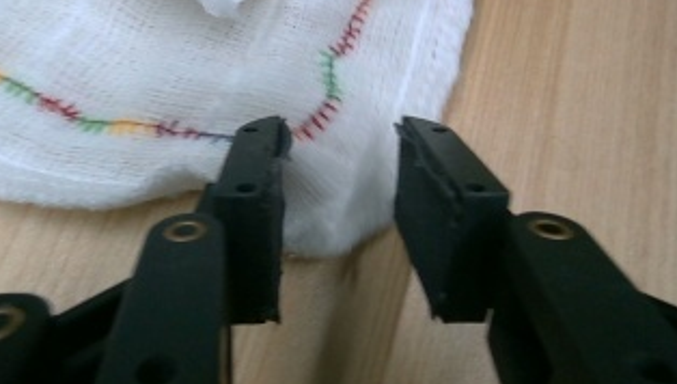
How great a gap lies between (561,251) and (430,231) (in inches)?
0.89

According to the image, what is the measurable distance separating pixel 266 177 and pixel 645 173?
4.02 inches

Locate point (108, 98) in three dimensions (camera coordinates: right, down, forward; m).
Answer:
(-0.058, -0.024, 0.114)

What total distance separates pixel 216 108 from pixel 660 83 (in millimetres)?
121

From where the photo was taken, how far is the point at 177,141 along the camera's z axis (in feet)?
0.339

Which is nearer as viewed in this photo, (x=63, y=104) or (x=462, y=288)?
(x=462, y=288)

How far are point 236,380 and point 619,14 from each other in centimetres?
14.5

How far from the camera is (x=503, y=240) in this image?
0.247ft

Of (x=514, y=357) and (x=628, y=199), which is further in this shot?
(x=628, y=199)

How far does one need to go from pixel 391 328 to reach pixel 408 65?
0.205 ft

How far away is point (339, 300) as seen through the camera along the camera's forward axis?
0.105 meters

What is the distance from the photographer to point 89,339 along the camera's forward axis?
6.3 centimetres

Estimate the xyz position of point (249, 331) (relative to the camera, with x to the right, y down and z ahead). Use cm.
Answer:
(-2.0, 3.0, 10.1)

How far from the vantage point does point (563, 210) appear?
0.388ft

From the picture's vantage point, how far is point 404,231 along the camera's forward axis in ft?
0.321

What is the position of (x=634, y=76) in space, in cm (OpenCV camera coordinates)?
(8.2, -3.2, 13.3)

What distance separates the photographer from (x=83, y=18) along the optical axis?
0.118 meters

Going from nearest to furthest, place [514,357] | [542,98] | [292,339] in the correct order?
[514,357] → [292,339] → [542,98]

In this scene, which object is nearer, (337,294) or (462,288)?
(462,288)

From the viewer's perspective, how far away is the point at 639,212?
4.74 inches

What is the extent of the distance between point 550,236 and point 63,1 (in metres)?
0.130

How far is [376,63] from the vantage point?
0.115m

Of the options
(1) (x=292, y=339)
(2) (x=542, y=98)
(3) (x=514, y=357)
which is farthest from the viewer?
(2) (x=542, y=98)
